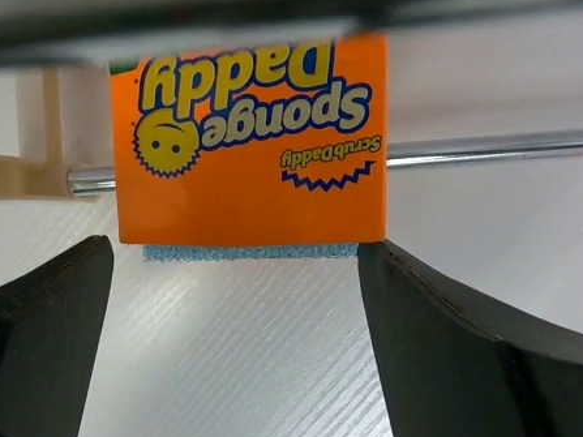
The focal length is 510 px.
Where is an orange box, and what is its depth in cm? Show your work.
Location: (251, 146)
Opposite edges: (115, 146), (385, 138)
Size in pixels = sqrt((385 - 115)^2 + (146 - 138)^2) = 270 px
Actual size ≈ 6.7 cm
Distance = focal length * actual size / size in pixels = 510 * 6.7 / 270 = 12.7 cm
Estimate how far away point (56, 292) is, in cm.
10.6
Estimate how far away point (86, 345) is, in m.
0.13
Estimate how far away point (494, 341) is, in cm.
7.4
